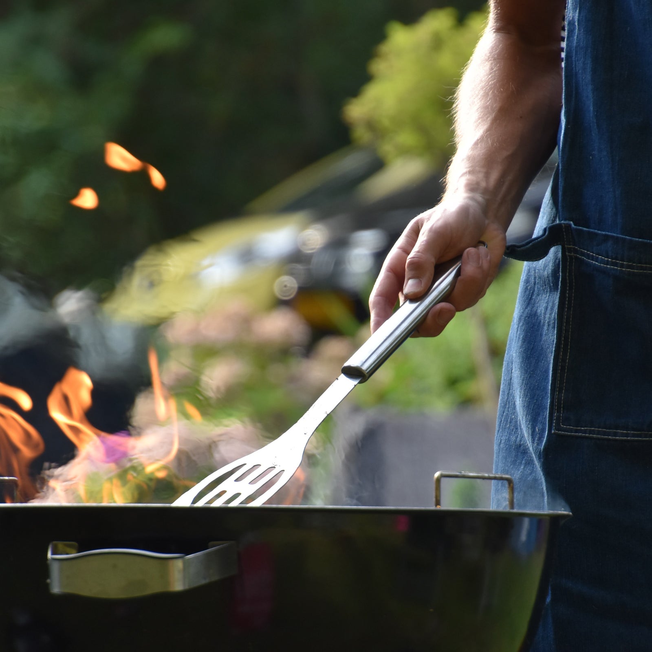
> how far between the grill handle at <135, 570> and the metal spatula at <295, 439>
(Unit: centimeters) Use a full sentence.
The direct distance between the grill handle at <135, 570> and the metal spatula at <295, 439> works out to 21.0 cm.
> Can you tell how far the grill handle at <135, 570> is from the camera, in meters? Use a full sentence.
From the lens, the grill handle at <135, 570> is about 0.974 m away.
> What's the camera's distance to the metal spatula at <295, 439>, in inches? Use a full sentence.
The z-distance from the camera to the metal spatula at <295, 439> is 44.4 in.
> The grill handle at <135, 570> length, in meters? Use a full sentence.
The estimate for the length of the grill handle at <135, 570> is 0.139 m.
